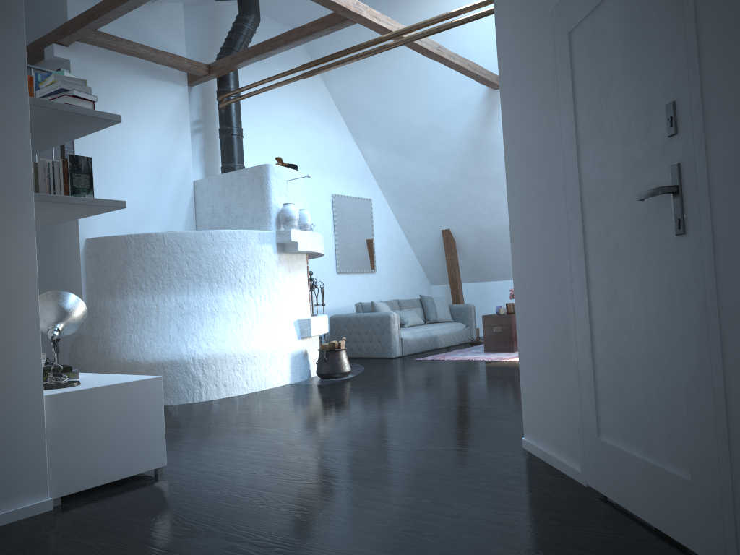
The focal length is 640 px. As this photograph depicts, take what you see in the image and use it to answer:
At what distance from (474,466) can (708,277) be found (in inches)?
64.9

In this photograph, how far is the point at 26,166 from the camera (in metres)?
2.87

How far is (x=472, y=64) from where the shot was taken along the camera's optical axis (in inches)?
308

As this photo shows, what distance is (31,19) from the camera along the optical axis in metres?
6.76

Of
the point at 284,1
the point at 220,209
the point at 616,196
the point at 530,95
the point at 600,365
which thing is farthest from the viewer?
the point at 284,1

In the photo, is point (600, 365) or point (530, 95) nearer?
point (600, 365)

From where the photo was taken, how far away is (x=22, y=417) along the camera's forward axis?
279 centimetres

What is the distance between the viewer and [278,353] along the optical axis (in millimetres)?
6491

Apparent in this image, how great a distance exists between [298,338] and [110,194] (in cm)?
244

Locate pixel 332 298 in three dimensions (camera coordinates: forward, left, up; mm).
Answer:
(9525, 564, -317)

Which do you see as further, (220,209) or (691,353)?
(220,209)

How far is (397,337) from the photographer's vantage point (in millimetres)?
8541

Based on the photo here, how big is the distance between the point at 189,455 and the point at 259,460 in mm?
496

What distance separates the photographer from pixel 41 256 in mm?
6717

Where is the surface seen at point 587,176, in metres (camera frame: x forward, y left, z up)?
(2.53, -0.86, 0.40)

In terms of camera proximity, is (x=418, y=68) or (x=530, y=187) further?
(x=418, y=68)

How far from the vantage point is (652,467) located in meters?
2.17

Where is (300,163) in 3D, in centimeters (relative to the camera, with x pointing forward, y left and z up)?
(918, 99, 163)

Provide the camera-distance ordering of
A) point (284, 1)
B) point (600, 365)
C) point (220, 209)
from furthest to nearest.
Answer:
point (284, 1) → point (220, 209) → point (600, 365)

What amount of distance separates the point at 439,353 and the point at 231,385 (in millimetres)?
3614

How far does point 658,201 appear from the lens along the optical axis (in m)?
2.05

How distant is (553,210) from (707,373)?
1.19 meters

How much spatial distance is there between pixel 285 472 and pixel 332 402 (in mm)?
2057
